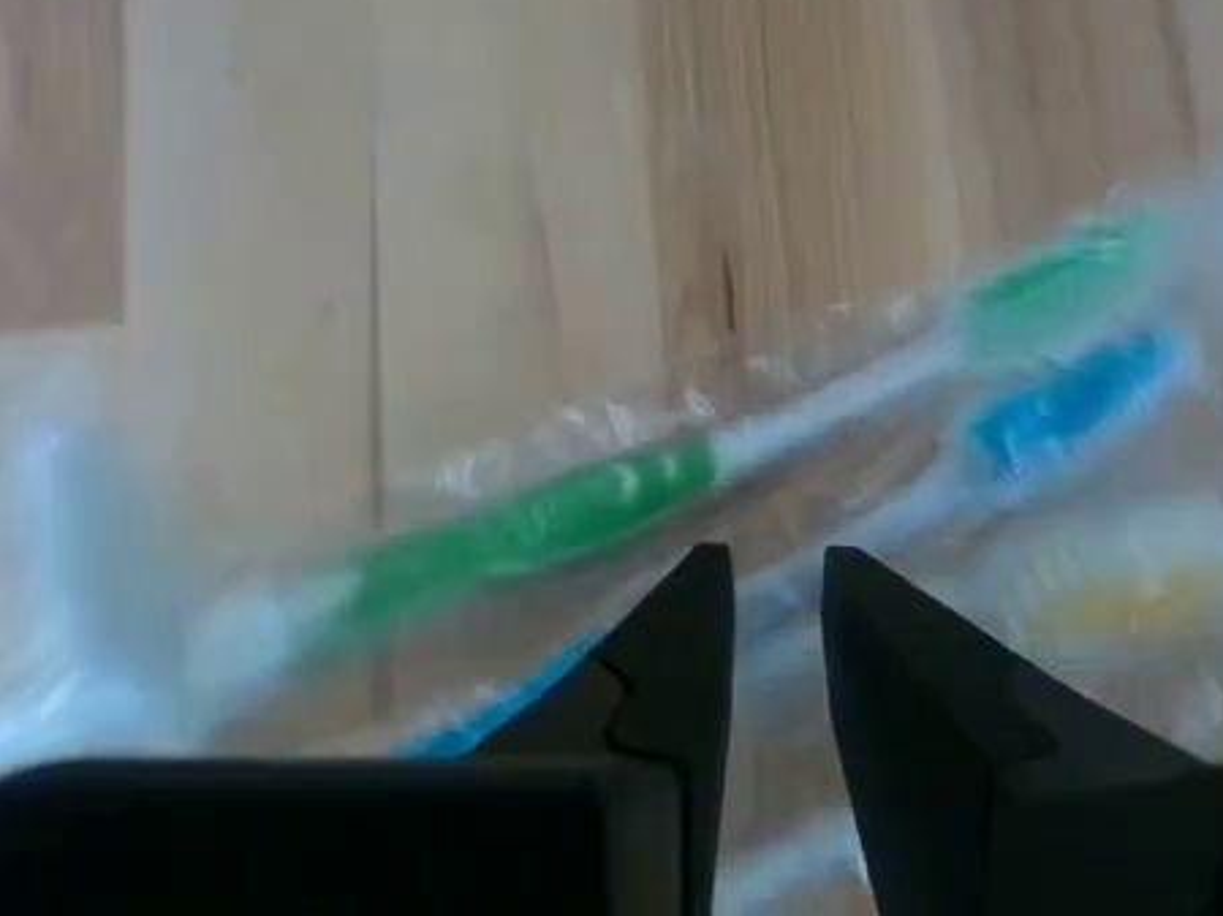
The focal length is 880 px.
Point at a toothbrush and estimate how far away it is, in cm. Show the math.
Position in the image: (1034, 316)
Edge pixels: (202, 683), (1168, 246)
Span in pixels = √((1168 - 202)² + (683 - 246)²) = 1060 px
Real span ≈ 15.2 cm
Depth = focal length × real span / span in pixels = 880 × 15.2 / 1060 = 12.6 cm
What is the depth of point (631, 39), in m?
0.134
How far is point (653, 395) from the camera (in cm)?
12.7
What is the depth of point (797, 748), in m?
0.116
